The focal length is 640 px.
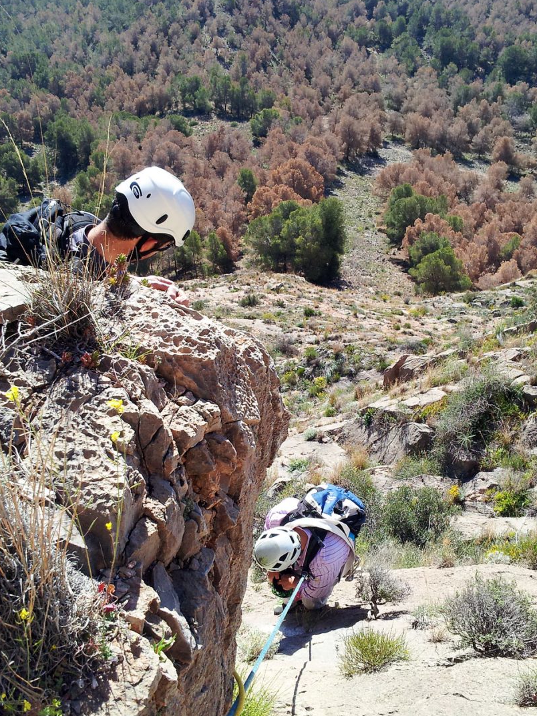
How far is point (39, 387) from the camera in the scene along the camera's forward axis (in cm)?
222

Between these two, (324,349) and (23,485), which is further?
(324,349)

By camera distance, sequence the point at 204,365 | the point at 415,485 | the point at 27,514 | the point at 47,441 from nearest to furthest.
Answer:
the point at 27,514
the point at 47,441
the point at 204,365
the point at 415,485

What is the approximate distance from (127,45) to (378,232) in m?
50.4

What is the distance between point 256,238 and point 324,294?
33.4 ft

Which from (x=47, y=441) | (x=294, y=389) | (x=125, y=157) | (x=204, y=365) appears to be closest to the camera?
(x=47, y=441)

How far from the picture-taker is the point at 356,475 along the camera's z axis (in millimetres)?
9491

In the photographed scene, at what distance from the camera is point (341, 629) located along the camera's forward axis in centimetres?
521

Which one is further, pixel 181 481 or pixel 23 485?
pixel 181 481

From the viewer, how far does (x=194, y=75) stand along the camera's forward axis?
232 feet

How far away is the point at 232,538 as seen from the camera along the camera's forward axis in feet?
9.56

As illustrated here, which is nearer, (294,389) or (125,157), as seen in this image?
(294,389)

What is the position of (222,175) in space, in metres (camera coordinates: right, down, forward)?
(-3.60, -14.38, 51.62)

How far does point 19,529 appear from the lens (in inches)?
64.4

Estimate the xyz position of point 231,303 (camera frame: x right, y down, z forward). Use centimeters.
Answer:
(-141, -208, 2482)

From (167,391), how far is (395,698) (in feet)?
8.46

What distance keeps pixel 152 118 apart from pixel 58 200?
6186 centimetres

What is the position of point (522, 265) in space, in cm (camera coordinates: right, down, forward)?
(1458, -529, 3657)

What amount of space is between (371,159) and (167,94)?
23975 mm

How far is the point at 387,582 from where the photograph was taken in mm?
5625

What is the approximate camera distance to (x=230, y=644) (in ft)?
9.57

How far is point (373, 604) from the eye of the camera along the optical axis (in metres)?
5.31

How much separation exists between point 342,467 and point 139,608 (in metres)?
8.31
